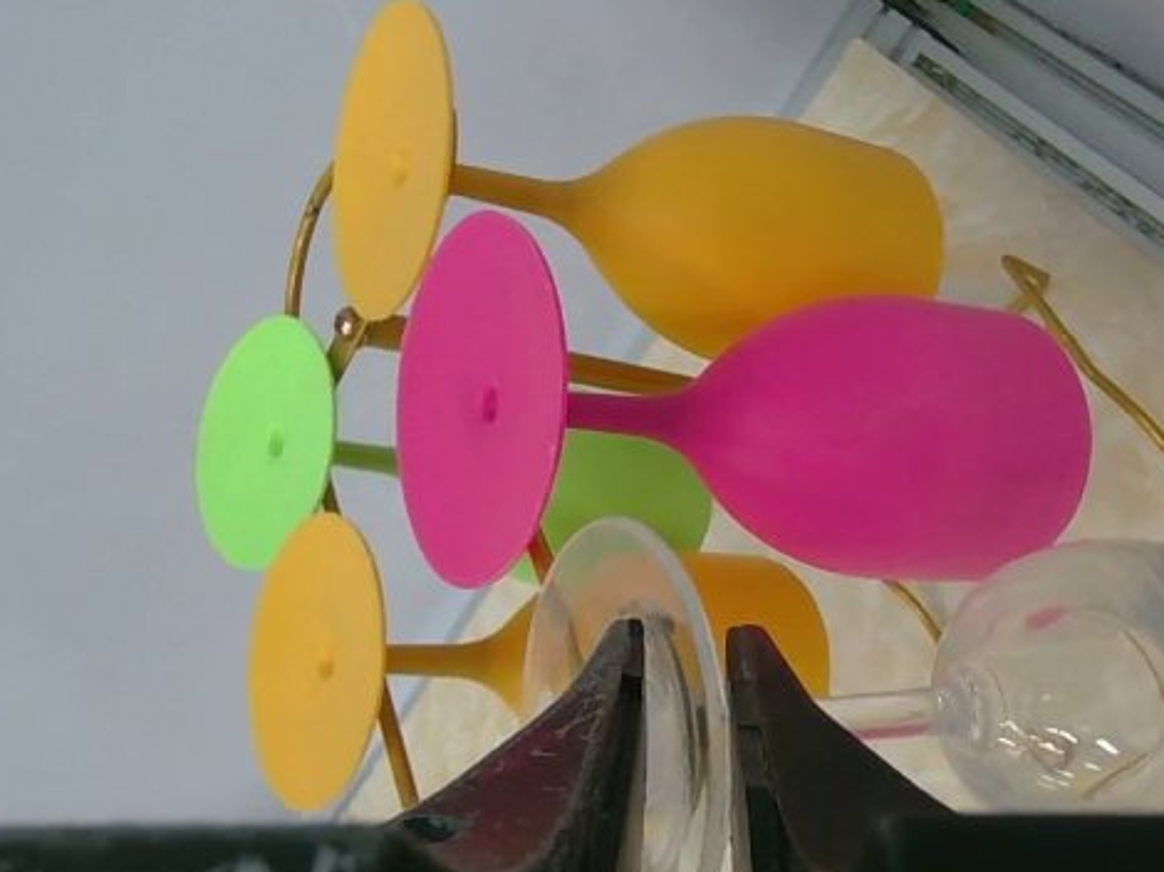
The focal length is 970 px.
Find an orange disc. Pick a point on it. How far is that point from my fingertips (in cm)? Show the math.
Where the fingertips would meet: pixel (696, 633), depth ≈ 14.9 cm
Orange disc: pixel (399, 120), depth ≈ 23.0 cm
Forward = object depth − fingertip depth = 23.0 − 14.9 = 8.1 cm
Right of the fingertips ≈ -7.3 cm
Down from the fingertips ≈ -11.1 cm
Distance = √(forward² + right² + down²) = √(8.1² + (-7.3)² + (-11.1)²) = 15.6 cm
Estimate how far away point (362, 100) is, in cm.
24.6
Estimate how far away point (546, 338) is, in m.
0.173
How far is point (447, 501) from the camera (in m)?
0.203
